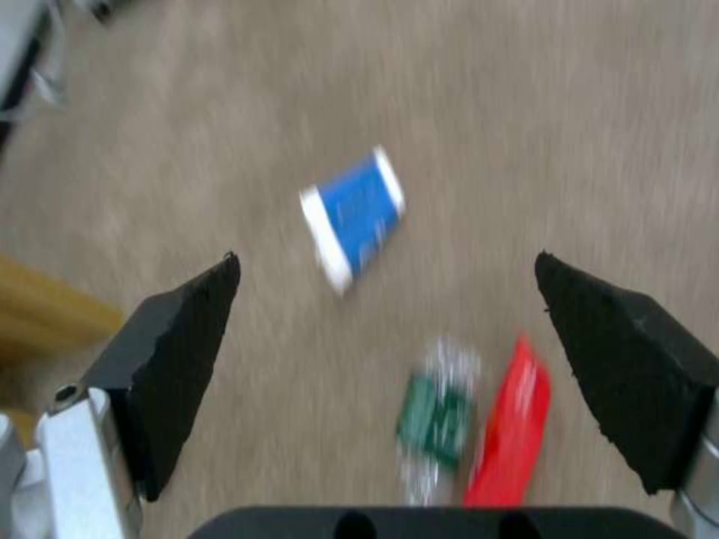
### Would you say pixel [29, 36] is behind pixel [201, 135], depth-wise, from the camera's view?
Yes.

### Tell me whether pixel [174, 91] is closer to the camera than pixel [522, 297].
No.

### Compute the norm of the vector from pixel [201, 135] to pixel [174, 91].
6.2 in.

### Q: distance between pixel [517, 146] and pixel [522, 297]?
5.3 in.

